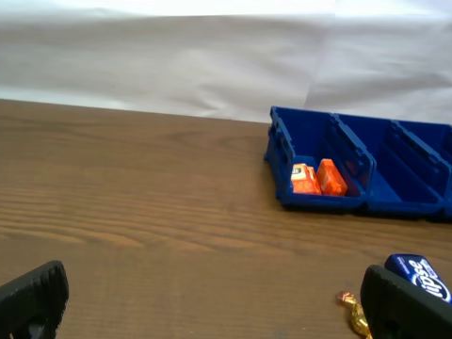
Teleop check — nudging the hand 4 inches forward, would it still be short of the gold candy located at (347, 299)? yes
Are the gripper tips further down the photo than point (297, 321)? No.
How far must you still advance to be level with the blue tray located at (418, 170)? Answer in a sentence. Ignoring sideways offset, the blue tray located at (418, 170) is ahead of the fingertips along the gripper's axis by 12.4 inches.
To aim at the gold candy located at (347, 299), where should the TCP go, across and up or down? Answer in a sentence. For a straight-on approach to the gold candy located at (347, 299), shift the end effector 4.8 inches to the right and 6.3 inches down.
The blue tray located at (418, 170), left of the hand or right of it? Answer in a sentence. The blue tray located at (418, 170) lies to the gripper's right.
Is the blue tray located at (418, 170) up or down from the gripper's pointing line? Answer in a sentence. For pointing at the blue tray located at (418, 170), the required vertical shift in the gripper's own frame is down.
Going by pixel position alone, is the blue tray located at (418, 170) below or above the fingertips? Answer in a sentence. In the 2D image, the blue tray located at (418, 170) is above the fingertips.
